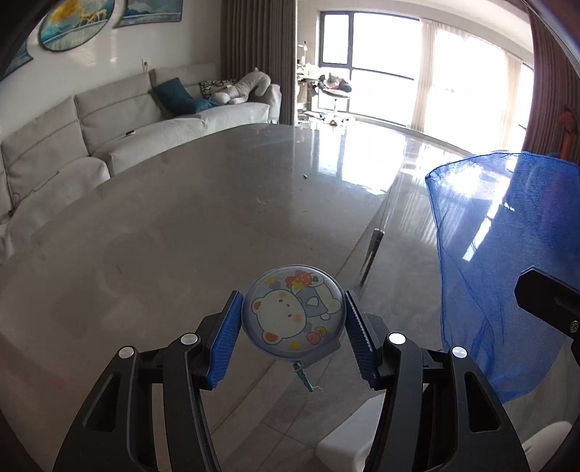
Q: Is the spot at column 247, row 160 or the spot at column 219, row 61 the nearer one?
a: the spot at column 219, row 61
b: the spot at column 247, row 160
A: b
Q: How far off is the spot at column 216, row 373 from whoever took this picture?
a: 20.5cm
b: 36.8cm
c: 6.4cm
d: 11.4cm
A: c
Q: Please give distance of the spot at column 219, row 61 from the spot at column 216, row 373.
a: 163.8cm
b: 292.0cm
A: b
